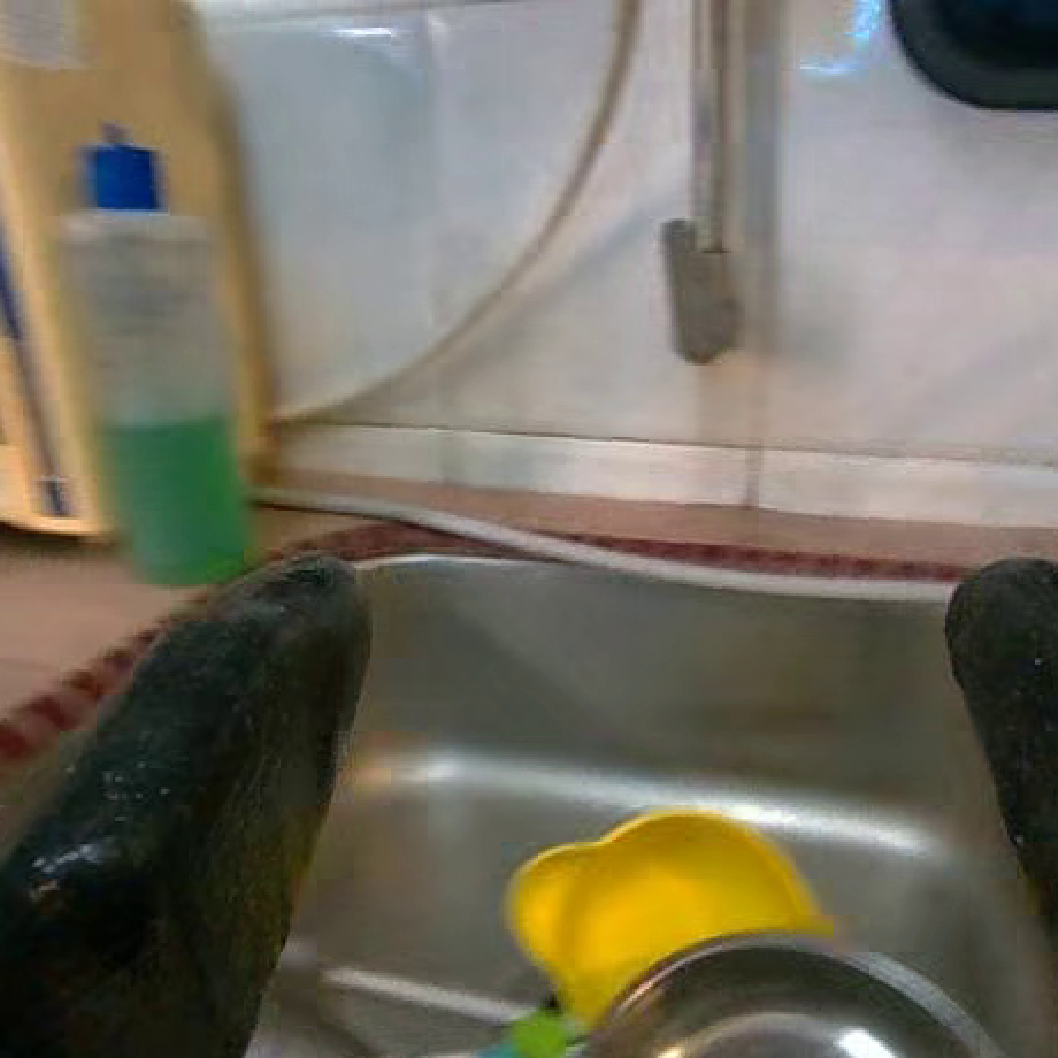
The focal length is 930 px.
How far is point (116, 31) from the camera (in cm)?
43.1
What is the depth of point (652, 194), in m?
0.497
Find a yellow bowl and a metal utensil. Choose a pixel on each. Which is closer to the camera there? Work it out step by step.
Yellow bowl: pixel (670, 882), depth ≈ 40.5 cm
Metal utensil: pixel (750, 1017), depth ≈ 33.2 cm
Depths: 33.2 < 40.5
Closer to the camera: metal utensil
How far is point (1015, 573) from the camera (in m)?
0.094
